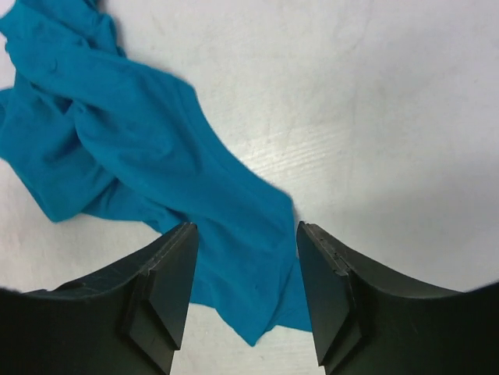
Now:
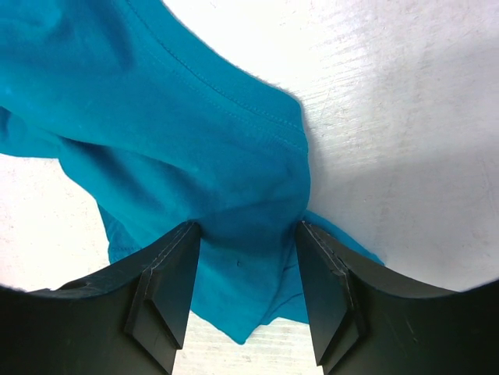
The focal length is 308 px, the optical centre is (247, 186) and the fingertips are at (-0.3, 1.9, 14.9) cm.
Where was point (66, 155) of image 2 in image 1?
[166, 219]
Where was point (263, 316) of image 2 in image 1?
[268, 323]
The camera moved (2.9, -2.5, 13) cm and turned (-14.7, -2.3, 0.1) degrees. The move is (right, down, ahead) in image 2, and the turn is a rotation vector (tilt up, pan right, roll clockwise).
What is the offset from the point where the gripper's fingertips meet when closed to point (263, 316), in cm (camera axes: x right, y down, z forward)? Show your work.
Same point in image 1: (268, 323)
Lens distortion: small
Corrected for the turn = (268, 323) rotated by (14.7, 2.3, -0.1) degrees = (279, 237)
Shift in y = 237 - 316 = -79 px
Pixels from centre = 237 - 186 = 51 px
Depth = (focal length * move down - pixels from centre * move ahead) / shift = (308 * (-2.5) - 51 * 13) / (-79) = (-770 - 663) / (-79) = -1433 / (-79) = 18.1 cm
Right of the camera = (x - centre x) * depth / focal length = (263 - 247) * 18.1 / 308 = 0.9 cm
Down from the camera = (y - centre y) * depth / focal length = (316 - 186) * 18.1 / 308 = 7.6 cm
Offset = (right, down, depth) - fingertips = (0.9, 7.6, 18.1) - (-0.3, 1.9, 14.9) = (1.2, 5.7, 3.2) cm
Between the fingers? no
